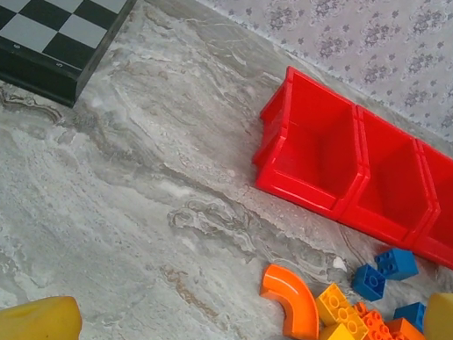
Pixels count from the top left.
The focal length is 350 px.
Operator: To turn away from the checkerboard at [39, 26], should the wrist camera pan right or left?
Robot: right
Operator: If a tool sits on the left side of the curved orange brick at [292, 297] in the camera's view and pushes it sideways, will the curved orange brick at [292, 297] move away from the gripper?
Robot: yes
